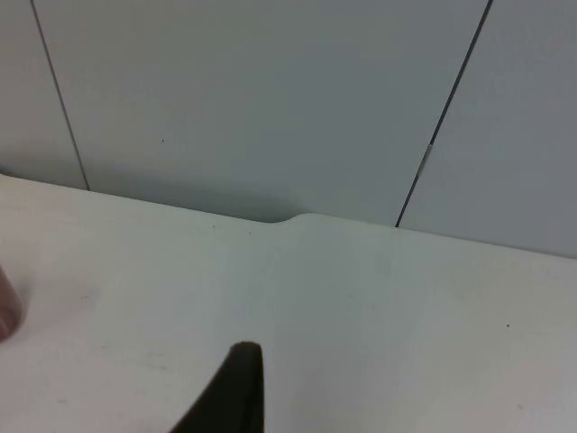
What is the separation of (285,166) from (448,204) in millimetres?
196

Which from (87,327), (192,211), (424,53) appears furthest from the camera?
(192,211)

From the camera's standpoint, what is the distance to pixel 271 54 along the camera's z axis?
0.516 metres

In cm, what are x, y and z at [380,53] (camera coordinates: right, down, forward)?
(8.3, -16.0, 49.6)

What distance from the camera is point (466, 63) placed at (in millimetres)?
490

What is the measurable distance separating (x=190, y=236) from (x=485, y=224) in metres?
0.356

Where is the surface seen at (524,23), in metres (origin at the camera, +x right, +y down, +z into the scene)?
(0.193, -0.170, 0.452)

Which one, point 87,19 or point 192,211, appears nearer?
point 87,19

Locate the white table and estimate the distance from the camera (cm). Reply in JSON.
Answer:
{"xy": [379, 316], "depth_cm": 61.7}

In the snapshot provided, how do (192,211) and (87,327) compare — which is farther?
(192,211)

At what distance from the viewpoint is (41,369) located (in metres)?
0.547

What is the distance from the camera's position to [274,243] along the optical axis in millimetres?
669

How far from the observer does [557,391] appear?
0.580 metres

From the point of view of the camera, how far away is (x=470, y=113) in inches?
21.05

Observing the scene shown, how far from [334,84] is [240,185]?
0.201m

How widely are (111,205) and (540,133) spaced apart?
0.490 m

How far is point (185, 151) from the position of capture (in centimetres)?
64.5

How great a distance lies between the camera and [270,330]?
0.594m
